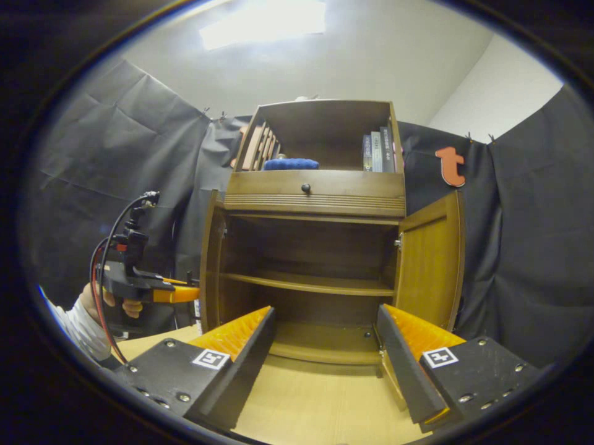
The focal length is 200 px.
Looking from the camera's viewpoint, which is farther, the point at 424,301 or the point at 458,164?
the point at 458,164

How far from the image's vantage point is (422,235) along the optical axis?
1.122ft

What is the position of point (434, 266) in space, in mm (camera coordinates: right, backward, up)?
(233, -274, -86)

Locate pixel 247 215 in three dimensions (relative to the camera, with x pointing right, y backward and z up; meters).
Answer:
(-0.153, -0.595, 0.025)

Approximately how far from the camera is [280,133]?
38.36 inches

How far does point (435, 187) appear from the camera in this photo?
2.752ft

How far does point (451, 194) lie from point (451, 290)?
16.2 cm

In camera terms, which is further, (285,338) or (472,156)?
(472,156)

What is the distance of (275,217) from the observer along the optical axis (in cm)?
57.5

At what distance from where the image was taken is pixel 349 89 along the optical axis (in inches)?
65.07

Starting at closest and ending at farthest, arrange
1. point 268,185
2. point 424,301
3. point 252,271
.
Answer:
point 424,301
point 268,185
point 252,271

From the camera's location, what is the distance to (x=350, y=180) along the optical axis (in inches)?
21.59

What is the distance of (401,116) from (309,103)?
182.1cm

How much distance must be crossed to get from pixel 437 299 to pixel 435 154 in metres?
1.042

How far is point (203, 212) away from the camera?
0.940m

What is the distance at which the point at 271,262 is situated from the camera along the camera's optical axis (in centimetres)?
91.9

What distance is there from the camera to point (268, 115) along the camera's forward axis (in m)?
0.853

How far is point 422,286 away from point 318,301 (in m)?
0.601

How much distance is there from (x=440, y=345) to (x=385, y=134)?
821 mm

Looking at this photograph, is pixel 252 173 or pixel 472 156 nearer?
pixel 252 173

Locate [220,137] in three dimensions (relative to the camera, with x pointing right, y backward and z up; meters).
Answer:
(-0.500, -1.083, 0.600)

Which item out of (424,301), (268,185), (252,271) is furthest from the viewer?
(252,271)

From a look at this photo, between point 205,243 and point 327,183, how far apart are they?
0.395m
